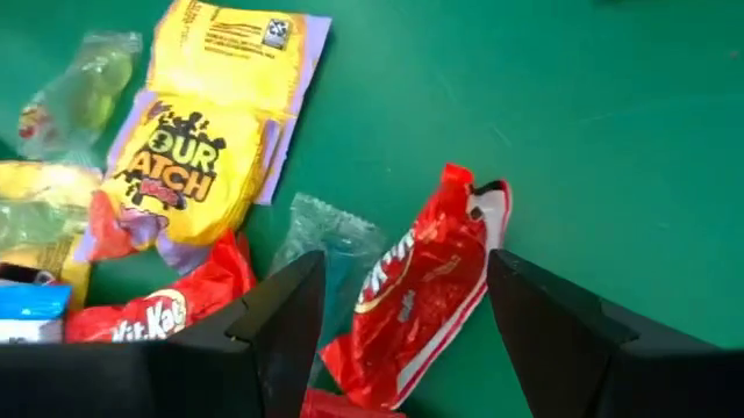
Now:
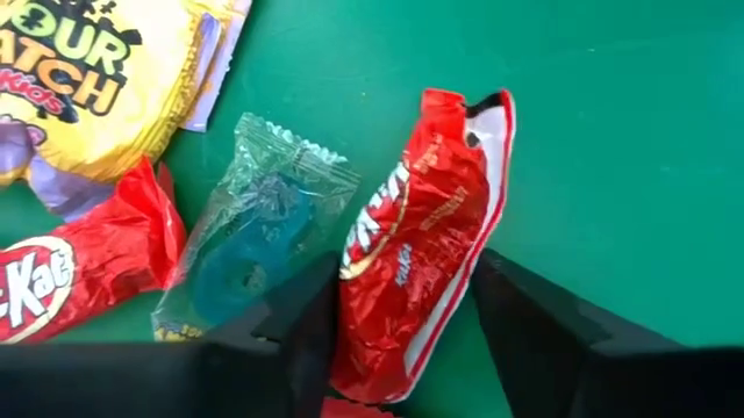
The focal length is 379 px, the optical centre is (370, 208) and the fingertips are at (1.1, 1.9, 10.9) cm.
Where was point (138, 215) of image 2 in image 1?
[226, 273]
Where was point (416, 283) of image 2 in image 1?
[415, 322]
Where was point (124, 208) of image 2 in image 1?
[216, 268]
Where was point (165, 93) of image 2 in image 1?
[242, 181]
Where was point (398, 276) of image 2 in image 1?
[401, 315]
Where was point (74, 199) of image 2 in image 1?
[185, 259]
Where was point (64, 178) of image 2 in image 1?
[178, 246]
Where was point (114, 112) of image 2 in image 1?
[209, 198]
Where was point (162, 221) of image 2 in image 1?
[241, 277]
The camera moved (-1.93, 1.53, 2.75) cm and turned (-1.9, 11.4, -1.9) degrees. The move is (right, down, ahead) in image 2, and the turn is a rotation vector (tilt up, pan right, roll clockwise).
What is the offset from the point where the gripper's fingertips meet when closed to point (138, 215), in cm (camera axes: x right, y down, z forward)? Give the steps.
Same point in image 1: (226, 273)
Lens distortion: small
Corrected for the turn = (226, 273) rotated by (1.9, -11.4, 1.9) degrees = (130, 260)
Shift in y = 260 - 215 = 45 px
Pixels from centre = 260 - 208 = 52 px
Depth = (focal length × move down - pixels from centre × move ahead) / shift = (379 × 1.53 - 52 × 2.75) / 45 = (579.87 - 143) / 45 = 436.87 / 45 = 9.7 cm
Right of the camera = (x - centre x) × depth / focal length = (138 - 370) × 9.7 / 379 = -5.9 cm
Down from the camera = (y - centre y) × depth / focal length = (215 - 208) × 9.7 / 379 = 0.2 cm
Offset = (right, down, depth) - fingertips = (-5.9, 0.2, 9.7) - (1.1, 1.9, 10.9) = (-7.0, -1.7, -1.2) cm
Between the fingers? no
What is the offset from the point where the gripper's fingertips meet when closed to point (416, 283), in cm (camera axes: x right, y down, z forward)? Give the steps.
Same point in image 1: (415, 322)
Lens distortion: small
Corrected for the turn = (415, 322) rotated by (1.9, -11.4, 1.9) degrees = (336, 308)
Shift in x = 336 - 416 = -80 px
Pixels from centre = 336 - 370 = -34 px
Depth = (focal length × move right - pixels from centre × move ahead) / shift = (379 × (-1.93) - (-34) × 2.75) / (-80) = (-731.47 - (-93.5)) / (-80) = -637.97 / (-80) = 8.0 cm
Right of the camera = (x - centre x) × depth / focal length = (416 - 370) × 8.0 / 379 = 1.0 cm
Down from the camera = (y - centre y) × depth / focal length = (283 - 208) × 8.0 / 379 = 1.6 cm
Offset = (right, down, depth) - fingertips = (1.0, 1.6, 8.0) - (1.1, 1.9, 10.9) = (-0.1, -0.3, -2.9) cm
Between the fingers? maybe
